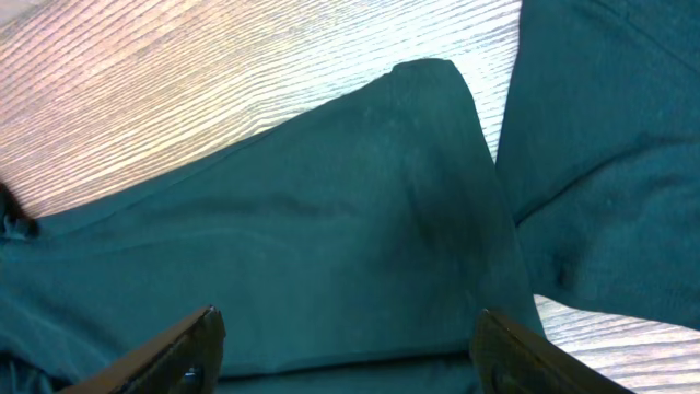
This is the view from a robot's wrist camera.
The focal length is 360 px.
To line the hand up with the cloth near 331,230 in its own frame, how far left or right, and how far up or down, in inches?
left by 0.5 in and down by 2.3 in
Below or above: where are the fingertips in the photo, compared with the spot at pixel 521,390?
above
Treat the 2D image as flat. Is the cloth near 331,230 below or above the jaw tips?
above
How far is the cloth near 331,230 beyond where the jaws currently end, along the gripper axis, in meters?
0.150 m
